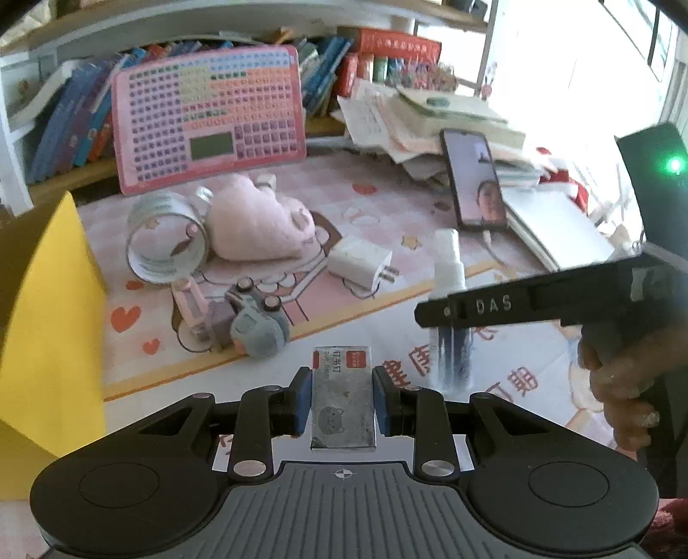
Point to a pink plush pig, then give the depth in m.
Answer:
(253, 224), 0.277 m

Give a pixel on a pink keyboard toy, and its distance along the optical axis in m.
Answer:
(206, 125), 0.419 m

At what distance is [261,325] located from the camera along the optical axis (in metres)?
0.221

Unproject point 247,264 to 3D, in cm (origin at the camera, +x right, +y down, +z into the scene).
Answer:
(-10.0, -3.2, 31.8)

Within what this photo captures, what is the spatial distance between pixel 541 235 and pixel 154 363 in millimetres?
494

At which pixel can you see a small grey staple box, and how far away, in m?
(343, 398), 0.139 m

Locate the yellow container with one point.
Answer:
(47, 327)

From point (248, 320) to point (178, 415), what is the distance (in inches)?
5.63

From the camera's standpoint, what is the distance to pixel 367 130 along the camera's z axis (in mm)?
441

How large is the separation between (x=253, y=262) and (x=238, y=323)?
0.376ft

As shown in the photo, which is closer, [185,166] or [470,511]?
[470,511]

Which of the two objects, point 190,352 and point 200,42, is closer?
point 190,352

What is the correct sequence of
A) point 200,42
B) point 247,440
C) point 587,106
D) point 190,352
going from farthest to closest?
point 587,106
point 200,42
point 190,352
point 247,440

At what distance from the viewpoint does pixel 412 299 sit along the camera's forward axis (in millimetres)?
307

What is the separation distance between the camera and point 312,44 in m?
0.461

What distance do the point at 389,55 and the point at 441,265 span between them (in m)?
0.594

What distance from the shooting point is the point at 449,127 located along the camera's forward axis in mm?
418

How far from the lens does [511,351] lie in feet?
0.887

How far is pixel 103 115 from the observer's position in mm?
369

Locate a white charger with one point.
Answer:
(359, 262)

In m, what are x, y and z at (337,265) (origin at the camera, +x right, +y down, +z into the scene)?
(-0.007, -0.028, 0.306)

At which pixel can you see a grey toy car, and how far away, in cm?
[253, 323], 22.1 cm

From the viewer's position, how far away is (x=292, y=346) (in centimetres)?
25.5
